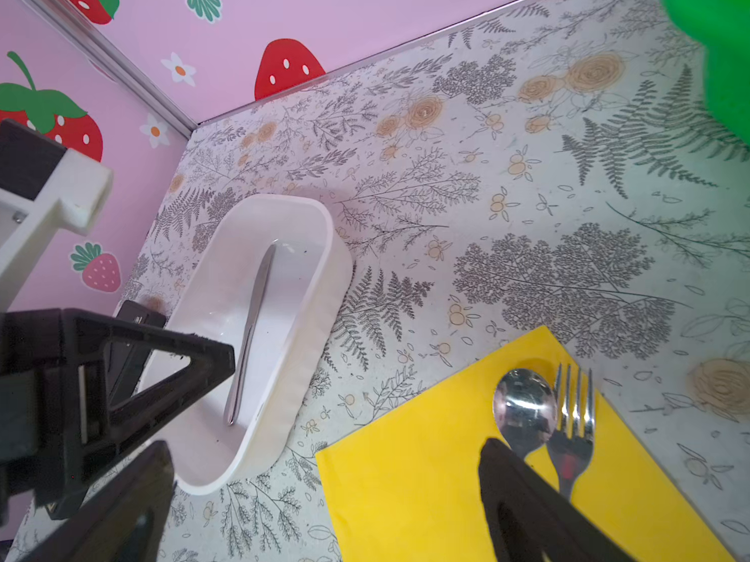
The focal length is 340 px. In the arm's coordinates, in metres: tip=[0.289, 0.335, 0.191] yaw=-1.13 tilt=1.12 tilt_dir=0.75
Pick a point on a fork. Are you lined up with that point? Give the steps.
Fork: pixel (571, 448)
Going straight down, the gripper lands at: (464, 480)
Gap right in the image ≈ 0.065 m
Gap up in the image ≈ 0.014 m
Image right, in the arm's axes = (cos(yaw), sin(yaw)) = (cos(-1.13), sin(-1.13)) = (0.427, -0.904)
Image up, in the arm's axes = (-sin(yaw), cos(yaw)) = (0.904, 0.427)
Move = gap right × image right + gap up × image up = 0.065 × (0.427, -0.904) + 0.014 × (0.904, 0.427) = (0.040, -0.053) m
New position = tip + move = (0.289, 0.335) + (0.040, -0.053) = (0.329, 0.282) m
Distance to move = √(0.040² + (-0.053)²) = 0.066 m
Lined up (within 0.02 m)? 0.066 ≥ 0.02, so no
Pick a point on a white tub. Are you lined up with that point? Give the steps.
White tub: pixel (219, 454)
Going straight down, the gripper lands at: (464, 480)
Gap right in the image ≈ -0.224 m
Gap up in the image ≈ 0.025 m
Image right, in the arm's axes = (cos(yaw), sin(yaw)) = (cos(-1.13), sin(-1.13)) = (0.427, -0.904)
Image up, in the arm's axes = (-sin(yaw), cos(yaw)) = (0.904, 0.427)
Move = gap right × image right + gap up × image up = -0.224 × (0.427, -0.904) + 0.025 × (0.904, 0.427) = (-0.073, 0.213) m
New position = tip + move = (0.289, 0.335) + (-0.073, 0.213) = (0.216, 0.548) m
Distance to move = √((-0.073)² + 0.213²) = 0.225 m
Lined up (within 0.02 m)? 0.225 ≥ 0.02, so no
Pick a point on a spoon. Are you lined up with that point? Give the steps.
Spoon: pixel (524, 402)
Going straight down, the gripper lands at: (464, 480)
Gap right in the image ≈ 0.048 m
Gap up in the image ≈ 0.037 m
Image right, in the arm's axes = (cos(yaw), sin(yaw)) = (cos(-1.13), sin(-1.13)) = (0.427, -0.904)
Image up, in the arm's axes = (-sin(yaw), cos(yaw)) = (0.904, 0.427)
Move = gap right × image right + gap up × image up = 0.048 × (0.427, -0.904) + 0.037 × (0.904, 0.427) = (0.054, -0.028) m
New position = tip + move = (0.289, 0.335) + (0.054, -0.028) = (0.343, 0.307) m
Distance to move = √(0.054² + (-0.028)²) = 0.061 m
Lined up (within 0.02 m)? 0.061 ≥ 0.02, so no
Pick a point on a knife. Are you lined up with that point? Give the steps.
Knife: pixel (232, 406)
Going straight down, the gripper lands at: (464, 480)
Gap right in the image ≈ -0.212 m
Gap up in the image ≈ 0.066 m
Image right, in the arm's axes = (cos(yaw), sin(yaw)) = (cos(-1.13), sin(-1.13)) = (0.427, -0.904)
Image up, in the arm's axes = (-sin(yaw), cos(yaw)) = (0.904, 0.427)
Move = gap right × image right + gap up × image up = -0.212 × (0.427, -0.904) + 0.066 × (0.904, 0.427) = (-0.031, 0.220) m
New position = tip + move = (0.289, 0.335) + (-0.031, 0.220) = (0.258, 0.555) m
Distance to move = √((-0.031)² + 0.220²) = 0.222 m
Lined up (within 0.02 m)? 0.222 ≥ 0.02, so no
